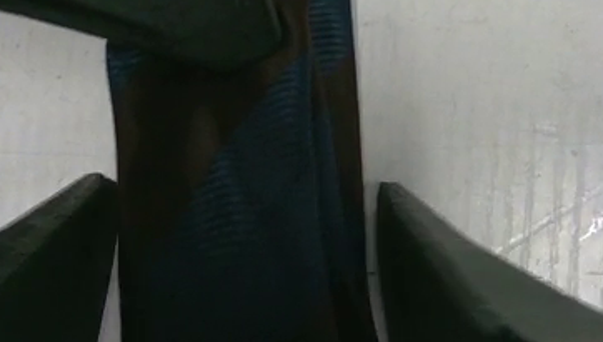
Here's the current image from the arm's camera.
For this image, determine the depth of point (x=207, y=134). I need it in millimetres. Tell me briefly.
Answer: Close to 123 millimetres.
For this image, determine the depth of point (x=132, y=57). I need it in millimetres. Tell me briefly.
Answer: Close to 125 millimetres.
For this image, determine the depth of point (x=102, y=294). I need it in millimetres. Tell me briefly.
Answer: Close to 136 millimetres.
For this image, determine the depth of point (x=512, y=49). I need it in millimetres. Tell me briefly.
Answer: Close to 154 millimetres.
For this image, determine the depth of point (x=437, y=224). I need it in millimetres. Tell me briefly.
Answer: Close to 116 millimetres.
For this image, determine the depth of point (x=510, y=0). I need it in millimetres. Tell me briefly.
Answer: Close to 155 millimetres.
Judge whether point (x=382, y=274) lies more than 110 millimetres away from the camera. True or false?
Answer: True
How far is point (x=382, y=274) from point (x=512, y=49)? I need it in millimetres. Tell me briefly.
Answer: Estimated: 56 millimetres.
